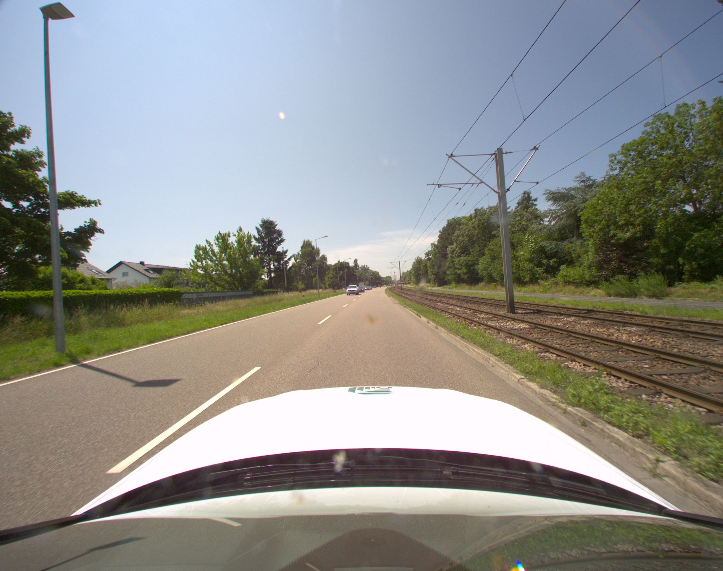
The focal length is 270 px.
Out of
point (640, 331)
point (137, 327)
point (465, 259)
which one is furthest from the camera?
point (465, 259)

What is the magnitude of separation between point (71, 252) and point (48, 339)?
20.6 feet

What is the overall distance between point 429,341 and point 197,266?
3984 centimetres

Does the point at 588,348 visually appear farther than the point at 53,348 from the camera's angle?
No

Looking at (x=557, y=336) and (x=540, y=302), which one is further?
(x=540, y=302)

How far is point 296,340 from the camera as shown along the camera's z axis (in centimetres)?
768

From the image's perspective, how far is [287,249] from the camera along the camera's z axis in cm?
6261

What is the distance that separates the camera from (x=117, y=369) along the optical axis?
5416mm

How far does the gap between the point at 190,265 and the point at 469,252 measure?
44.8m

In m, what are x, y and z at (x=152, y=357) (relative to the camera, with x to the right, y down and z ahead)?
(-5.02, 1.69, 6.33)

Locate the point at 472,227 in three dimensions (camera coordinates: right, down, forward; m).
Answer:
(17.74, -9.26, 45.34)

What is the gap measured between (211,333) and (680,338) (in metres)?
12.8

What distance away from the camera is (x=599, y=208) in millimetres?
18135

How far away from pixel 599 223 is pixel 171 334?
82.2ft

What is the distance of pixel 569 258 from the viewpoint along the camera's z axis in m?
26.0

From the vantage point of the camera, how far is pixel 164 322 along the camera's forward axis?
1239 cm

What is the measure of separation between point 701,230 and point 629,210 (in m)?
3.90

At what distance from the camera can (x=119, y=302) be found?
19.7 m

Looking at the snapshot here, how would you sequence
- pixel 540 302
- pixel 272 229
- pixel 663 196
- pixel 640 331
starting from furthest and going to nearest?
pixel 272 229, pixel 663 196, pixel 540 302, pixel 640 331

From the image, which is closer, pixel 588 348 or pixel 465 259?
pixel 588 348

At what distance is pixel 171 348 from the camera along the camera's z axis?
7.26 m

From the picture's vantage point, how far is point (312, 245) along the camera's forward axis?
240ft

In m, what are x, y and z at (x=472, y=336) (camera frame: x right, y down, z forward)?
(2.76, 1.34, 7.04)
